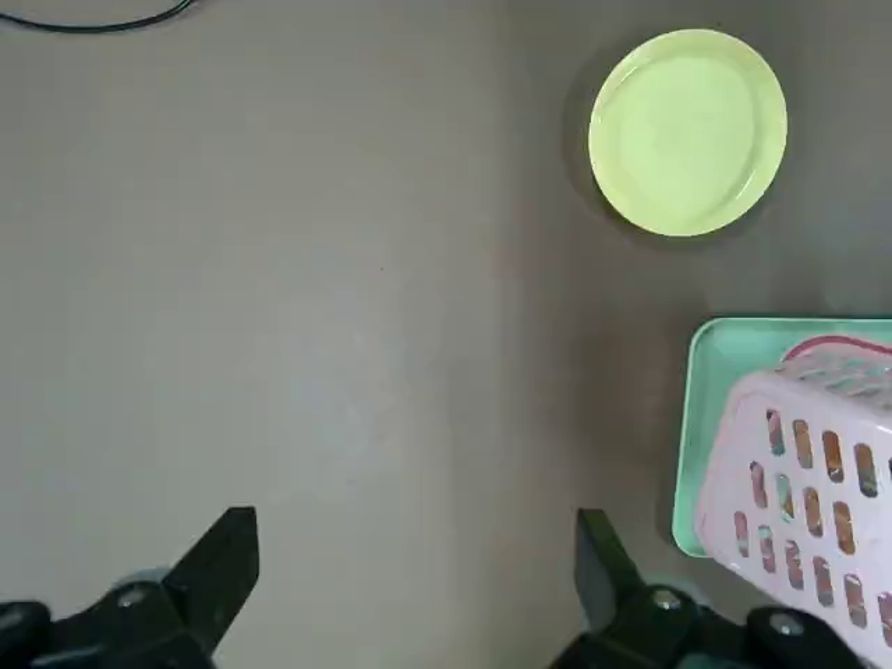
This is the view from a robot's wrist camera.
Determine the axial distance between the fingertips and the basket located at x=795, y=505. (in m)
roughly 0.217 meters
can u tell if the basket is left or right of gripper
right
